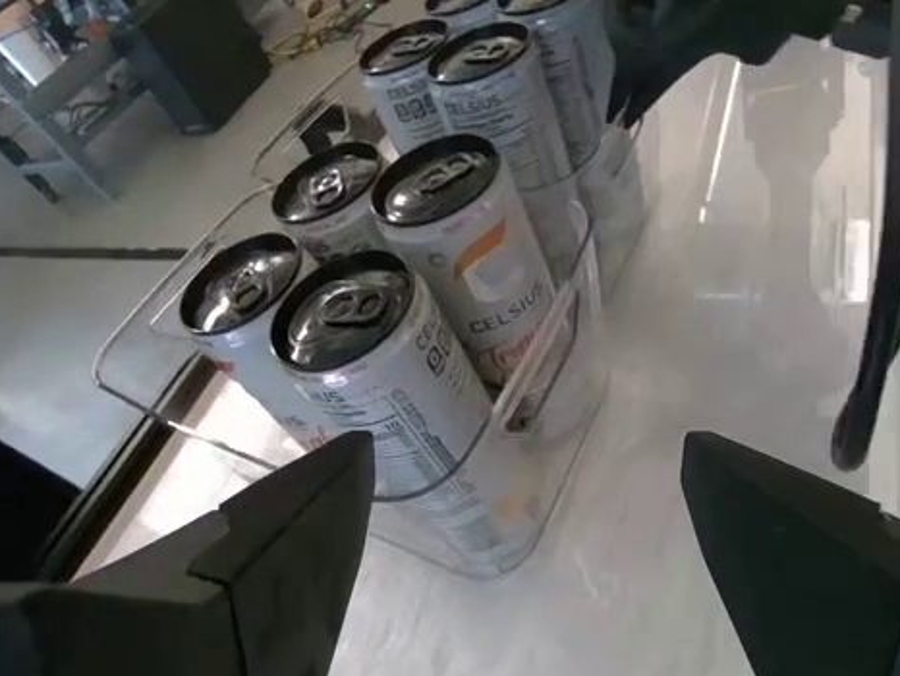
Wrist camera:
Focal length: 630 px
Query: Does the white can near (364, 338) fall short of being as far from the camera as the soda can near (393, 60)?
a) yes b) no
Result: a
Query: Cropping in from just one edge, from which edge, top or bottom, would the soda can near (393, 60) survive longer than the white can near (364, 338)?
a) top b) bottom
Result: b
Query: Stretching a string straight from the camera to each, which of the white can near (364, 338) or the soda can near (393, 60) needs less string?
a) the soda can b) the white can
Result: b
